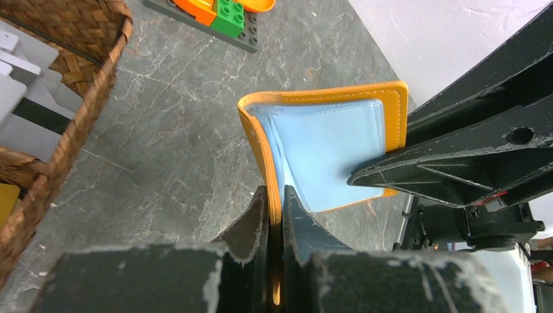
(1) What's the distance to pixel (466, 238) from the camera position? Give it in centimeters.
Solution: Maybe 39.5 centimeters.
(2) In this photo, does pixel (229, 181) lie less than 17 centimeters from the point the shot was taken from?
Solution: No
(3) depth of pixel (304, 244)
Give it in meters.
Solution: The camera is 0.075 meters from pixel (304, 244).
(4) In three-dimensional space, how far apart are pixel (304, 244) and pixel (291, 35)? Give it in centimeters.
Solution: Approximately 38.1 centimeters.
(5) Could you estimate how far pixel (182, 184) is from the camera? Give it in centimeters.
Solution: Around 24.1 centimeters.
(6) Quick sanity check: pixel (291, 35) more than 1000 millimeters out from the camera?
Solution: No
